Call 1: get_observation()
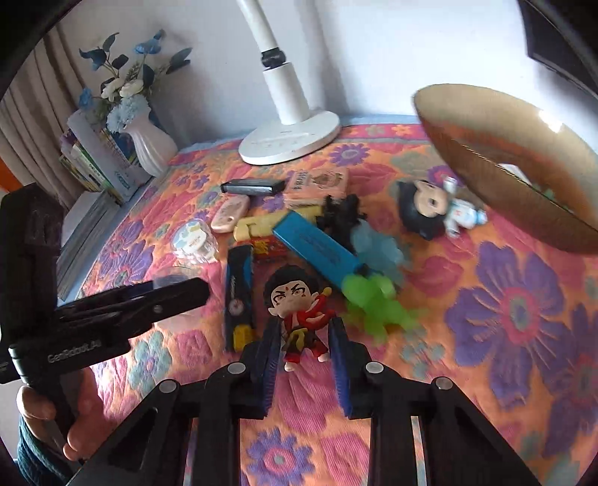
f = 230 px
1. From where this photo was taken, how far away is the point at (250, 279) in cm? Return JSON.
{"result_cm": 16.1}
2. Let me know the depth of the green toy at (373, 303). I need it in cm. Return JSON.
{"result_cm": 11.9}
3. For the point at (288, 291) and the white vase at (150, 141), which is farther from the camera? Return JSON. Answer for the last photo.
{"result": "white vase at (150, 141)"}
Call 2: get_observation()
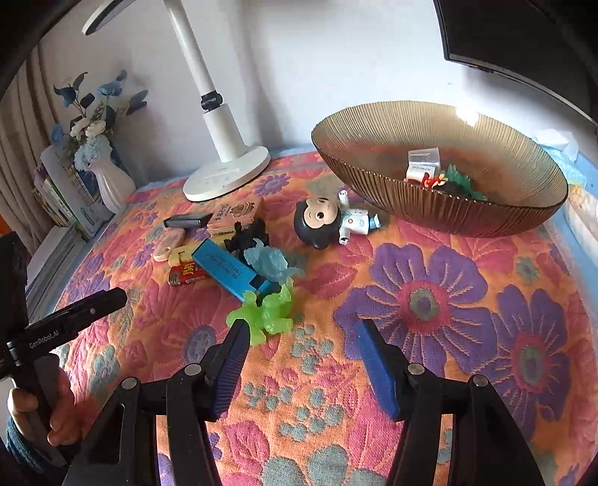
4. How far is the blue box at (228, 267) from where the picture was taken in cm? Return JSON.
{"result_cm": 17.6}
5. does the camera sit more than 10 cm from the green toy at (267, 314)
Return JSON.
{"result": true}
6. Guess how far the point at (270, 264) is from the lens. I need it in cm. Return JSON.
{"result_cm": 16.7}
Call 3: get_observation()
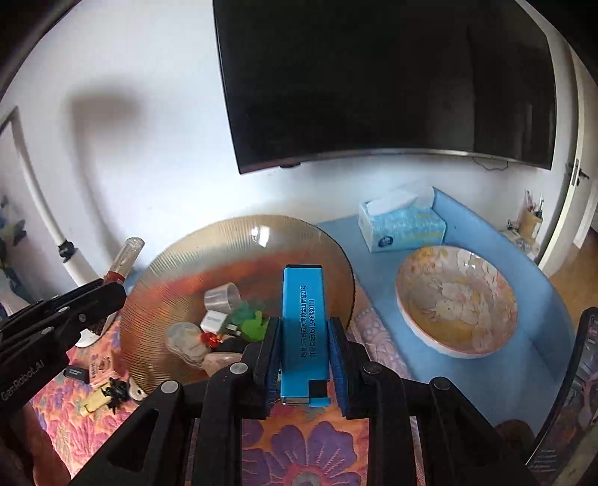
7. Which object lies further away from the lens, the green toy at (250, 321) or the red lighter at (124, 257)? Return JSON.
{"result": "green toy"}
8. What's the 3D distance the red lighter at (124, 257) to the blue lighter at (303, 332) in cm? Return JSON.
{"result_cm": 13.0}
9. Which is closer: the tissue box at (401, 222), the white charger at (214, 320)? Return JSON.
{"result": "white charger"}
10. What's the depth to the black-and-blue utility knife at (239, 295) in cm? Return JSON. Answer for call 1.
{"result_cm": 15.5}
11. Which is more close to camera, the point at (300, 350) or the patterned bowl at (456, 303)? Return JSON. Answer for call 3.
{"result": "point at (300, 350)"}
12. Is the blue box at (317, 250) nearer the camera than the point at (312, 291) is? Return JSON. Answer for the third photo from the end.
{"result": false}
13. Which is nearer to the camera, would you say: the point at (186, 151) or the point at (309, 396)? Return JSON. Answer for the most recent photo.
{"result": "point at (309, 396)"}
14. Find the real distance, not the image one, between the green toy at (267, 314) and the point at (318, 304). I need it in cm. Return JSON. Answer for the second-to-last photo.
{"result_cm": 3.6}
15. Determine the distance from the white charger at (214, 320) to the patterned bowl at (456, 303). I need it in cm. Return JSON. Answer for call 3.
{"result_cm": 31.1}
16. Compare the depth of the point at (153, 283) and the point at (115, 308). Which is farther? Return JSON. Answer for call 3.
{"result": "point at (153, 283)"}
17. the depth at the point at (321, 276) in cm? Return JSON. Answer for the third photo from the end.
{"result_cm": 15.9}
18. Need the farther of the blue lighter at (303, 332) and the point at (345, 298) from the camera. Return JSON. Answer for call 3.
{"result": "point at (345, 298)"}
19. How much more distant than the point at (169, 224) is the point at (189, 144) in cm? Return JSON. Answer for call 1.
{"result_cm": 23.9}
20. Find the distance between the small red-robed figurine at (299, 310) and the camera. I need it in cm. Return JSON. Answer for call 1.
{"result_cm": 12.7}
